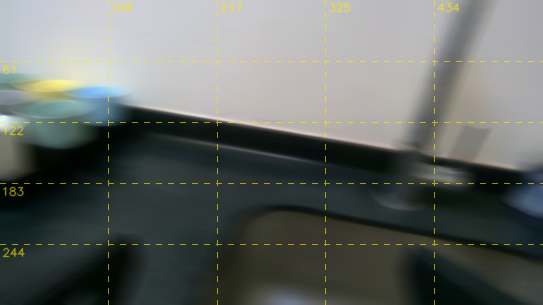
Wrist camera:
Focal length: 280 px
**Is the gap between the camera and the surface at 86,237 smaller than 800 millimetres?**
yep

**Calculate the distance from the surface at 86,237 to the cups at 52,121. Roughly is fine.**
Straight line: 182 millimetres.

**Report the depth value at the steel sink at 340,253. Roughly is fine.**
Roughly 336 millimetres from the viewpoint.

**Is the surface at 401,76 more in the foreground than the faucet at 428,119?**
nope

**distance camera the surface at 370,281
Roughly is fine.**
It's roughly 304 millimetres from the lens.

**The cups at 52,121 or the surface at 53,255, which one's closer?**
The surface at 53,255, by the look of it.

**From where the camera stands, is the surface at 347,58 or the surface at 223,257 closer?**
The nearer one is the surface at 223,257.

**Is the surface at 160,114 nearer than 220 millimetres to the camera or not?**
nope

